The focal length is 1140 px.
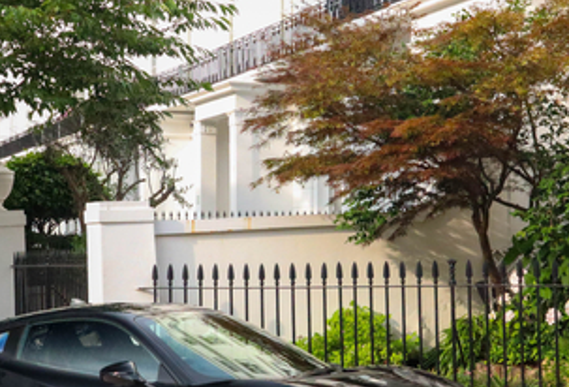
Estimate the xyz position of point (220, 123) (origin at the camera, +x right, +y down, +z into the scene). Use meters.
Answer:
(-1.30, -1.44, 23.26)

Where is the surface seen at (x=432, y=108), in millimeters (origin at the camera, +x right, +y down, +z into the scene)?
(1534, -883, 11730)

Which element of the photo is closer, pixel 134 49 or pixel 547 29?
pixel 547 29

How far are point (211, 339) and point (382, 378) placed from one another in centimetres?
102

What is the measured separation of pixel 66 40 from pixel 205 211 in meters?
8.93

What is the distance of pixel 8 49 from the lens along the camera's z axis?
13.7 meters

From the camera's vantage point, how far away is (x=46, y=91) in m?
13.4

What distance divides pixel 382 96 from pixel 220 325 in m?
5.33

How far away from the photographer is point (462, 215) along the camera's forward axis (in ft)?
46.5

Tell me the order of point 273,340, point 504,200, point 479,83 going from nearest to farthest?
point 273,340 < point 479,83 < point 504,200

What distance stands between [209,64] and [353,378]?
61.3 ft

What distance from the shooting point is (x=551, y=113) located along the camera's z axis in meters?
12.0

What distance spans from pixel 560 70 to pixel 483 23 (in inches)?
35.1

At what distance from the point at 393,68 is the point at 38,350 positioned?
5.96m

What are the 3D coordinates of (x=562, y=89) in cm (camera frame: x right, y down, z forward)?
(286, -107, 1163)

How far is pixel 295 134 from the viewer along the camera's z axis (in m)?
12.6

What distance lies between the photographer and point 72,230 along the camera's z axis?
22.9 meters

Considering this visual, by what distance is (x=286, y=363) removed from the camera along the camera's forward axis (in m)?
6.62

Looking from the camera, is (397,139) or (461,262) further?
(461,262)

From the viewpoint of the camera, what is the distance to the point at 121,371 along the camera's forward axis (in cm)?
609

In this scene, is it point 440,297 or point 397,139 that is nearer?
point 397,139

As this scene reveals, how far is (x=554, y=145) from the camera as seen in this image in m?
12.0

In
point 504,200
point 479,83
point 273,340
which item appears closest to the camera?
point 273,340
